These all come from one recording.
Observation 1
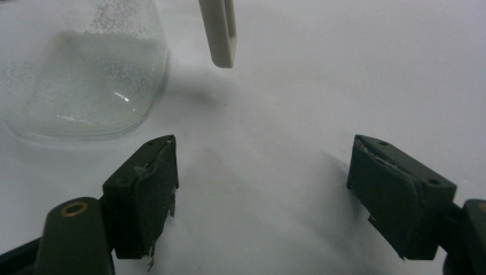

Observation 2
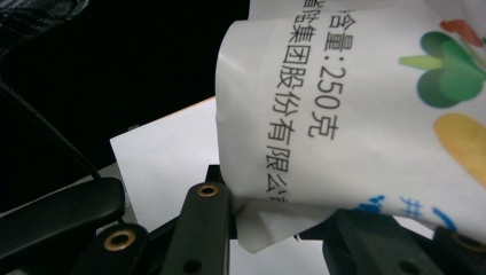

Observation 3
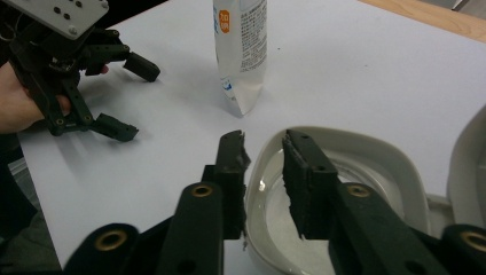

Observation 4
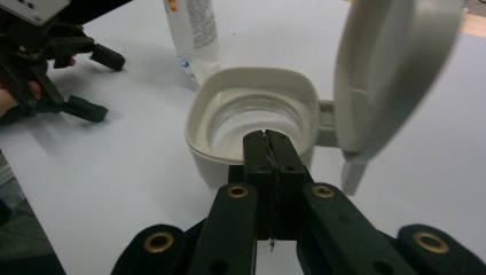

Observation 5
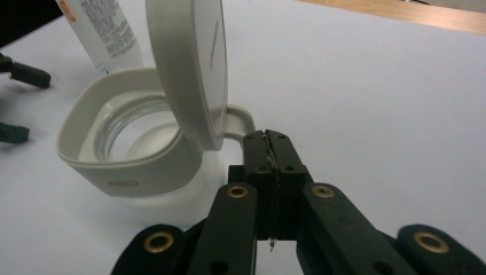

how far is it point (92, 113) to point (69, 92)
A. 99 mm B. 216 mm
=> B. 216 mm
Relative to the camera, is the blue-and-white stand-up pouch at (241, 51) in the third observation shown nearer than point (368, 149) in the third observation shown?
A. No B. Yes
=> A. No
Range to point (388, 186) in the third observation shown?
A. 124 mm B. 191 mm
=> A. 124 mm
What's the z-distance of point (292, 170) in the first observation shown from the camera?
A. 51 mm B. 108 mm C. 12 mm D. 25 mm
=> B. 108 mm
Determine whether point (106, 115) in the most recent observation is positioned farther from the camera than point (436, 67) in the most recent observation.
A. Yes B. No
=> B. No
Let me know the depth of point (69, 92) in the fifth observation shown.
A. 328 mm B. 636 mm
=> A. 328 mm
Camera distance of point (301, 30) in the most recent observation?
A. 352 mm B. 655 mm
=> A. 352 mm
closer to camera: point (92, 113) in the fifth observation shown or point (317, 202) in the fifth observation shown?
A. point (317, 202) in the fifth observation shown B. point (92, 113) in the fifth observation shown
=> A. point (317, 202) in the fifth observation shown
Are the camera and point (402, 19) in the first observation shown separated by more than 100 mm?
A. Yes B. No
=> A. Yes
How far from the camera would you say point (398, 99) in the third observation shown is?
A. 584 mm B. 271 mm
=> B. 271 mm
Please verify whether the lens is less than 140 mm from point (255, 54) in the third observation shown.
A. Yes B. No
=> B. No
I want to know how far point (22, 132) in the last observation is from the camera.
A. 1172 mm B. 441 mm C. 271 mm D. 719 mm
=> C. 271 mm
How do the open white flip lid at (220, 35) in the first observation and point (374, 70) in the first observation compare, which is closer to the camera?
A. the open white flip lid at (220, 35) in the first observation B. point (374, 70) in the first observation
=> A. the open white flip lid at (220, 35) in the first observation
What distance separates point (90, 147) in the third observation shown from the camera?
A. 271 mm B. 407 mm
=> A. 271 mm
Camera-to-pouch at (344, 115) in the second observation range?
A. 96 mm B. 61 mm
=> B. 61 mm
